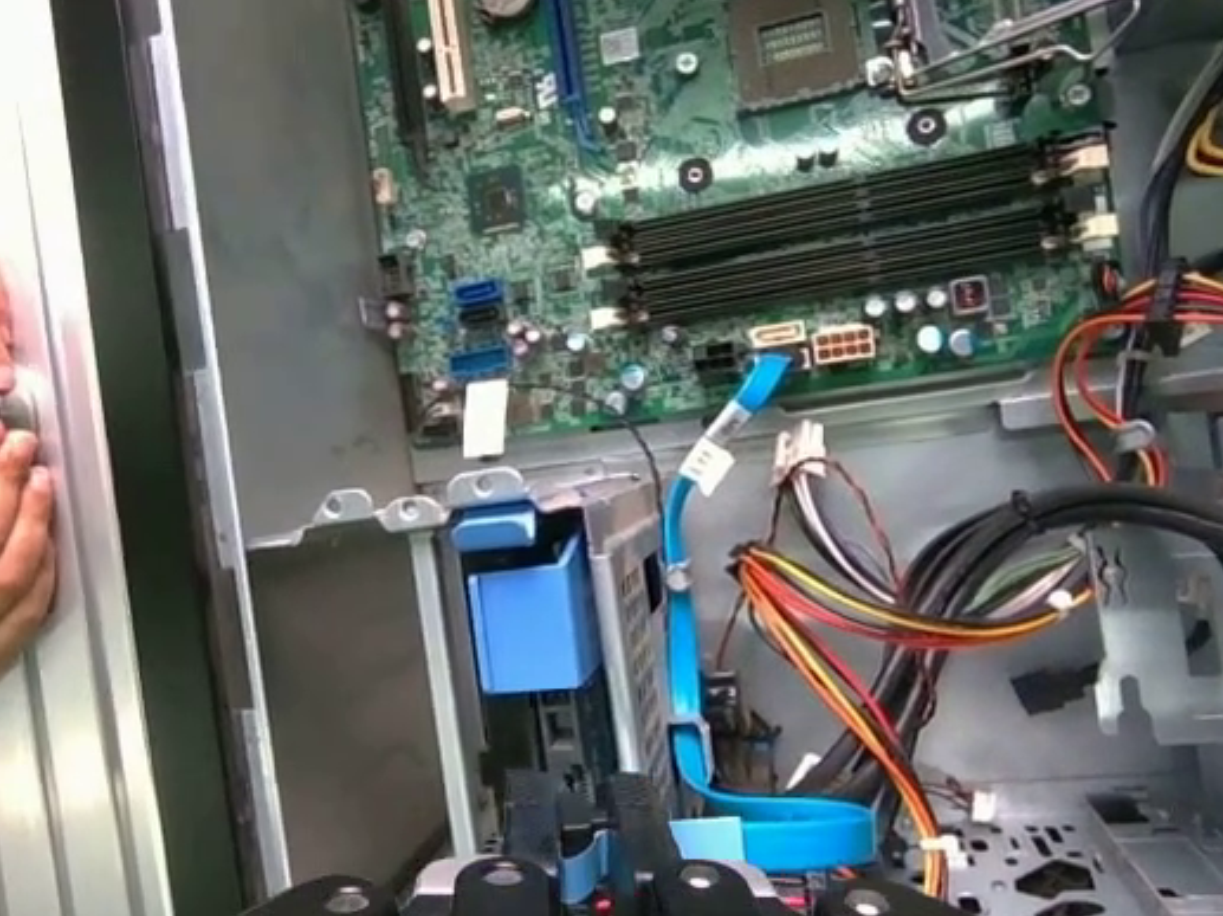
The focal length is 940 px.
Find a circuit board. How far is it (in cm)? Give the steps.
Location: (717, 98)
Edges: (370, 162), (1092, 85)
Apparent size = √((1092 − 370)² + (162 − 85)²) = 726 px
Actual size ≈ 24.6 cm
Depth = focal length × actual size / apparent size = 940 × 24.6 / 726 = 31.9 cm
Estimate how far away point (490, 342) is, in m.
0.346
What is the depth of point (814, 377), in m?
0.316
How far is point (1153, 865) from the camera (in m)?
0.272
